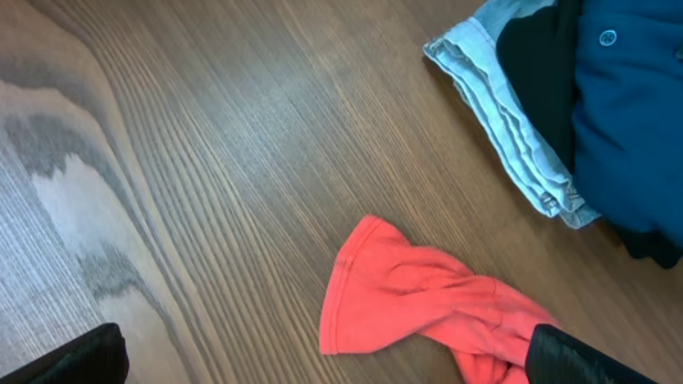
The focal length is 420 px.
**Question:** How far does the surface at column 478, row 211 lie from the point of view of this shot, in cm?
**Answer:** 39.4 cm

**Question:** How far does the surface at column 274, row 86 lie from the point of view of this shot, in cm?
**Answer:** 39.2 cm

**Question:** How far does the surface at column 558, row 65 lie from the point of view of this shot, in cm?
**Answer:** 33.8 cm

**Question:** How far does the surface at column 604, row 155 lie from the point of view of this shot, in cm?
**Answer:** 32.0 cm

**Question:** How far does the surface at column 490, row 131 lie from the point of view of this shot, in cm?
**Answer:** 37.1 cm

**Question:** How far does the surface at column 596, row 3 lie from the point of view of this shot, in cm?
**Answer:** 32.2 cm

